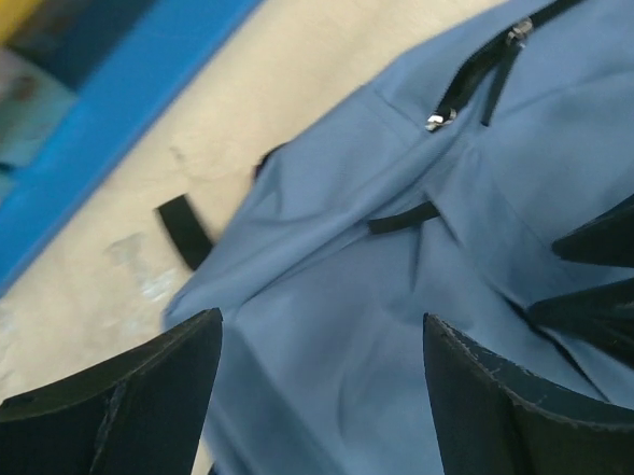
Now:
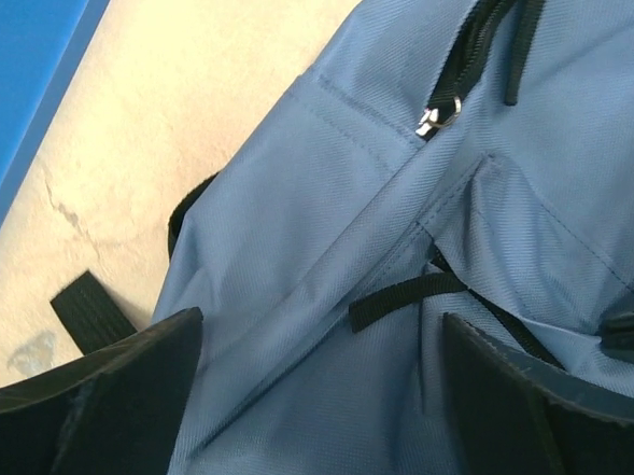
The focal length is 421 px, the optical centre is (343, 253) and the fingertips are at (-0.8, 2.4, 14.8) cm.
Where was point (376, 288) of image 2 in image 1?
[389, 213]
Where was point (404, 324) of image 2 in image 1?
[407, 236]
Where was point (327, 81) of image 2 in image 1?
[377, 91]
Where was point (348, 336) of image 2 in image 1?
[367, 238]
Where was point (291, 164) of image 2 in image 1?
[347, 134]
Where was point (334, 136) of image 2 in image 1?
[376, 121]
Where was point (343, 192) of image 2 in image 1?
[377, 154]
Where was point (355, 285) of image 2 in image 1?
[374, 211]
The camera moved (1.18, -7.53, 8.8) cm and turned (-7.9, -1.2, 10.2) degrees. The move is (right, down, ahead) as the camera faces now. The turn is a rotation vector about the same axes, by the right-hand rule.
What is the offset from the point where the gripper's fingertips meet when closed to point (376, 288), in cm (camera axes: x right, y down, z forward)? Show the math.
Match in image 1: (389, 213)
Lens distortion: small
Without the rotation = (389, 213) rotated by (7.9, 1.2, -10.2) degrees = (386, 145)
Disparity in y = 145 - 288 = -143 px
Pixels from centre = 145 - 253 = -108 px
Depth = (focal length · move down - pixels from centre · move ahead) / disparity = (421 · (-7.53) - (-108) · 8.8) / (-143) = (-3170.13 - (-950.4)) / (-143) = -2219.73 / (-143) = 15.5 cm
Right of the camera = (x - centre x) · depth / focal length = (376 - 343) · 15.5 / 421 = 1.2 cm
Down from the camera = (y - centre y) · depth / focal length = (288 - 253) · 15.5 / 421 = 1.3 cm
Offset = (right, down, depth) - fingertips = (1.2, 1.3, 15.5) - (-0.8, 2.4, 14.8) = (2.0, -1.1, 0.7) cm
Between the fingers? maybe
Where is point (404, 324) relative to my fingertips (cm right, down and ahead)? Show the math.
Match in image 1: (407, 236)
Lens distortion: small
Without the rotation = (407, 236) rotated by (7.9, 1.2, -10.2) degrees = (408, 165)
Disparity in y = 165 - 324 = -159 px
Pixels from centre = 165 - 253 = -88 px
Depth = (focal length · move down - pixels from centre · move ahead) / disparity = (421 · (-7.53) - (-88) · 8.8) / (-159) = (-3170.13 - (-774.4)) / (-159) = -2395.73 / (-159) = 15.1 cm
Right of the camera = (x - centre x) · depth / focal length = (404 - 343) · 15.1 / 421 = 2.2 cm
Down from the camera = (y - centre y) · depth / focal length = (324 - 253) · 15.1 / 421 = 2.5 cm
Offset = (right, down, depth) - fingertips = (2.2, 2.5, 15.1) - (-0.8, 2.4, 14.8) = (3.0, 0.1, 0.3) cm
Between the fingers? maybe
